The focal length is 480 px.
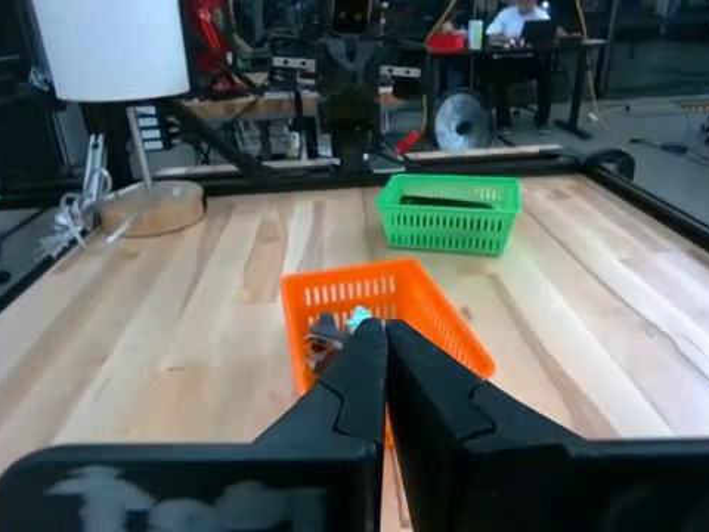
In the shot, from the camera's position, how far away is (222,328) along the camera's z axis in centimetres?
42.2

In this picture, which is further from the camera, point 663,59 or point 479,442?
point 663,59

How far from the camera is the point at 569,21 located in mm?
3969

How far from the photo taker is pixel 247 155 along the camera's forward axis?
74.2 cm

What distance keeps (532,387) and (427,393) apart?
0.976 ft

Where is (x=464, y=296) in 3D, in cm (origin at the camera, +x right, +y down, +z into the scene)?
(10.3, 2.8, 45.2)

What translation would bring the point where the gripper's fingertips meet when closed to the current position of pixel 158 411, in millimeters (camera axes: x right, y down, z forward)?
(-147, 84, 225)

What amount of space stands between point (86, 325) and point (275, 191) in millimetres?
374

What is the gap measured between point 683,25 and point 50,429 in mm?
5574

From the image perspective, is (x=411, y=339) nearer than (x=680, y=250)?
Yes

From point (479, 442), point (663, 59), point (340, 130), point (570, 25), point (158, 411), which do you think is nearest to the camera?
point (479, 442)

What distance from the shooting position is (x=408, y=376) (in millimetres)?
83

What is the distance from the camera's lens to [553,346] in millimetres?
379

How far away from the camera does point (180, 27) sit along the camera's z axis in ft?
1.872

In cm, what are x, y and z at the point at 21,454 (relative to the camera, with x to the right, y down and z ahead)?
(-21.6, 12.2, 30.4)

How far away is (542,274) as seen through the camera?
0.479 meters

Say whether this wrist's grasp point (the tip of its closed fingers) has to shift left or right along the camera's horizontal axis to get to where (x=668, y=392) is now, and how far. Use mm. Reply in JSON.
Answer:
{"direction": "right", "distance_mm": 206}

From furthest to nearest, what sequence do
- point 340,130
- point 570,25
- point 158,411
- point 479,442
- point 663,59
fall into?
point 663,59
point 570,25
point 340,130
point 158,411
point 479,442

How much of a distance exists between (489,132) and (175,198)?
3282 mm

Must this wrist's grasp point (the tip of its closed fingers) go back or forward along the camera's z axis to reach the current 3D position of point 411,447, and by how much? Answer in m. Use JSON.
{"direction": "back", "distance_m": 0.025}

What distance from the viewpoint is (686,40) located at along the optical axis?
436.3cm

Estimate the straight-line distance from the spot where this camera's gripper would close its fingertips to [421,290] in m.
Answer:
0.268

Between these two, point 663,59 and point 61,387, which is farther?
point 663,59

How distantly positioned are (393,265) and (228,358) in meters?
0.153

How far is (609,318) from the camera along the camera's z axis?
0.407 metres

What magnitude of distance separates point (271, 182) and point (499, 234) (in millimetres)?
373

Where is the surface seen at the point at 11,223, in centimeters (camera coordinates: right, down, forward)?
(-221.3, -27.1, 302.4)
